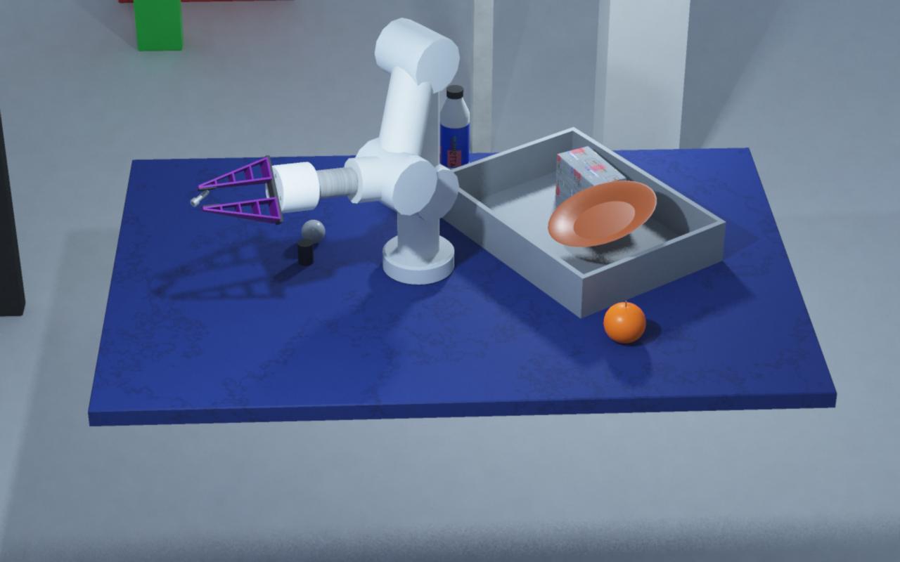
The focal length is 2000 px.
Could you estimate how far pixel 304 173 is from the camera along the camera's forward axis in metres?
2.945

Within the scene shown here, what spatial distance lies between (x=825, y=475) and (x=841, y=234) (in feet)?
3.042

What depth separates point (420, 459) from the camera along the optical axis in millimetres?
3950

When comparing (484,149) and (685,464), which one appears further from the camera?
(484,149)

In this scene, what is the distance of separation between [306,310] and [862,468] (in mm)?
1322

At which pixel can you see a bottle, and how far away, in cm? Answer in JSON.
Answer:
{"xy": [454, 129], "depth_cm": 350.0}

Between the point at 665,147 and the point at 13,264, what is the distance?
1.553m

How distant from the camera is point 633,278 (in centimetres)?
319.8

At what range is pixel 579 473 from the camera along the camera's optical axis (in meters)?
3.916

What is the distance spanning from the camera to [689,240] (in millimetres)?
3238

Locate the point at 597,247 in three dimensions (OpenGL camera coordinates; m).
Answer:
(0.246, 0.056, -3.340)

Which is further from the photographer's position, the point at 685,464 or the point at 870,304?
the point at 870,304

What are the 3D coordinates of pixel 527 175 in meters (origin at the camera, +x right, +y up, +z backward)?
(0.137, 0.185, -3.520)

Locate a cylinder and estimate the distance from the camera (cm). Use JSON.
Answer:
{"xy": [305, 252], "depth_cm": 328.0}

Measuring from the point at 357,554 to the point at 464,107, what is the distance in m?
0.861

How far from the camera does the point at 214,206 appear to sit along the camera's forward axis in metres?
2.901

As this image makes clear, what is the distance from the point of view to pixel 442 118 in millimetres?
3501

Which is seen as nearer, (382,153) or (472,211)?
(382,153)

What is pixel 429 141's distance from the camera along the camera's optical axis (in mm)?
3133
